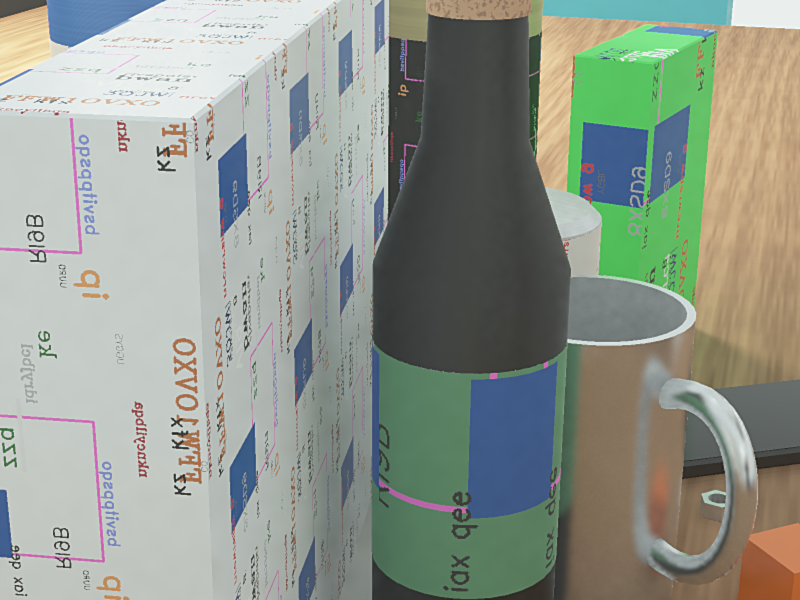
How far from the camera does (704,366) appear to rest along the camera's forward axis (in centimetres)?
71.5

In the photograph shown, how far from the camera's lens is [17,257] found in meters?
0.300

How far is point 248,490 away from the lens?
13.87 inches

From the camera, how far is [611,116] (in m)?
0.645

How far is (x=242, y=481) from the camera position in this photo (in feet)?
1.133

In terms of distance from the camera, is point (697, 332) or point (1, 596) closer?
point (1, 596)

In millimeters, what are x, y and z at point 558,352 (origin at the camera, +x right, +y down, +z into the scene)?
(47, 16, 422)

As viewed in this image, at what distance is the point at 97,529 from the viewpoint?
1.051ft

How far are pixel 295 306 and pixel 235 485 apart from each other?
7.4cm

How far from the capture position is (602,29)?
1684mm

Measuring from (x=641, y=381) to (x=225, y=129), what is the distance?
0.655 ft

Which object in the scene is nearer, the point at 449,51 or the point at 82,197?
the point at 82,197

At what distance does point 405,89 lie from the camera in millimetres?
709

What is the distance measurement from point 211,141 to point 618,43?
410mm

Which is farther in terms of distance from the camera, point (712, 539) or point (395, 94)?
point (395, 94)

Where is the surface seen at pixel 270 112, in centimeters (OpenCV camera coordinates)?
(-3.2, -4.7, 35.4)

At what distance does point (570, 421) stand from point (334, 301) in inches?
3.41
